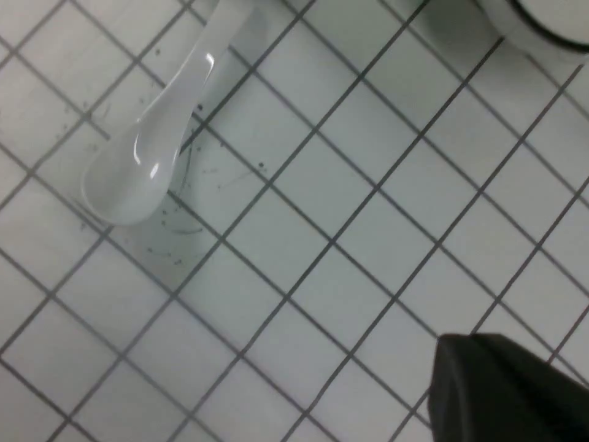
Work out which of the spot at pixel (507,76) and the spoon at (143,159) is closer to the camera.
spoon at (143,159)
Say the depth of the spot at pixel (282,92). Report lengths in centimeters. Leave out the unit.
31.3
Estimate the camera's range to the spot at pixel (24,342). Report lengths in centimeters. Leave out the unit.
27.8
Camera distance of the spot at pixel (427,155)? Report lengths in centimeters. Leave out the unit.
32.9
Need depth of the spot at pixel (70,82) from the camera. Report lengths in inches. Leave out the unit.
11.4
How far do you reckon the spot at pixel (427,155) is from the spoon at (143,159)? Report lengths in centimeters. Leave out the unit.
16.2
